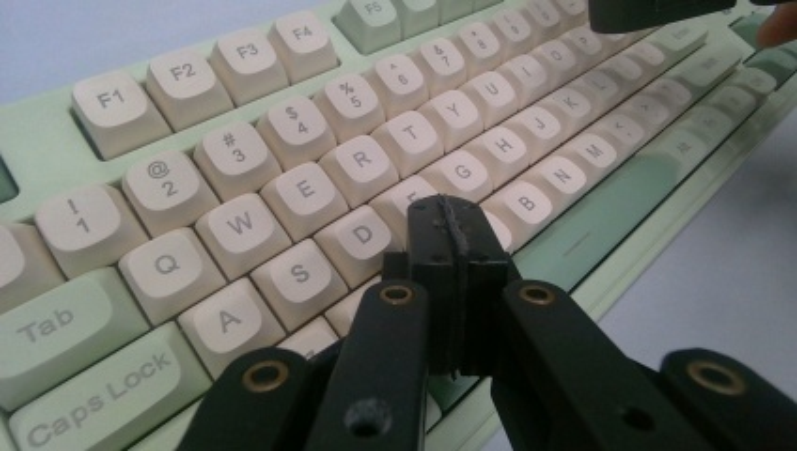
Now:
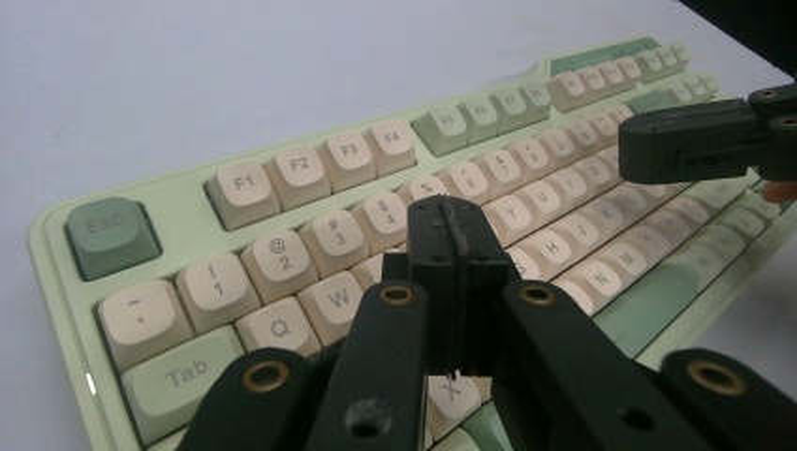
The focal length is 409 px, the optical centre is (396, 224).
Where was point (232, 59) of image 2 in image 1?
out of view
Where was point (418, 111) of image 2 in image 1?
[335, 3]
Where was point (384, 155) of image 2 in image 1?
[293, 54]
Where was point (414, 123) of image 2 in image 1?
[335, 18]
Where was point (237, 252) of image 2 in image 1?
[117, 184]
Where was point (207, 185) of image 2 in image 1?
[73, 109]
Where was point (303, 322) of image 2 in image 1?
[197, 255]
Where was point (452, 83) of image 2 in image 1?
out of view
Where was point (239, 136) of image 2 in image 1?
[142, 60]
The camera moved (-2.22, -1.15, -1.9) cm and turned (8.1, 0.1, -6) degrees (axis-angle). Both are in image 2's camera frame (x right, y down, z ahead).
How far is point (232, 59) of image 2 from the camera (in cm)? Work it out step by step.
Same point in image 1: out of view, so can't triangulate
Depth ≈ 21.3 cm
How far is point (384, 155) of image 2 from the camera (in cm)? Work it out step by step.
Same point in image 1: (293, 54)
Lens distortion: small
Corrected for the turn = (293, 54) rotated by (-8.1, -0.1, 6) degrees = (312, 109)
Shift in x = 312 - 384 = -72 px
Pixels from centre = 312 - 396 = -84 px
Depth = (focal length * move right - pixels from centre * move ahead) / shift = (409 * (-2.22) - (-84) * (-1.9)) / (-72) = (-907.98 - 159.6) / (-72) = -1067.58 / (-72) = 14.8 cm
